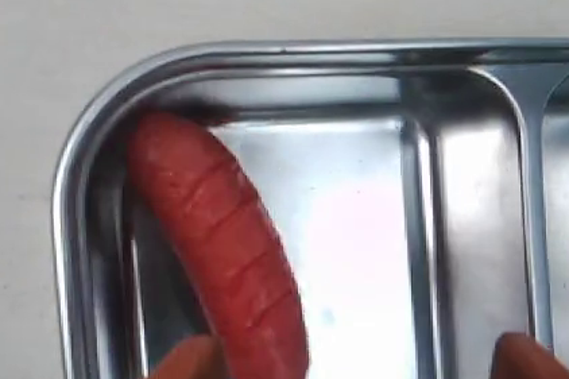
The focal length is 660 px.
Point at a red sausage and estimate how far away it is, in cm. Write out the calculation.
Pixel: (196, 186)
Endpoints: (187, 274), (274, 230)
Size in pixels = sqrt((274 - 187)^2 + (274 - 230)^2) = 97 px
Physical size ≈ 2.6 cm
Distance from the camera = focal length * physical size / size in pixels = 660 * 2.6 / 97 = 17.7 cm
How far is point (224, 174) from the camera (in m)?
0.18
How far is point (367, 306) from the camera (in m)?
0.23
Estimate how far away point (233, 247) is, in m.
0.18
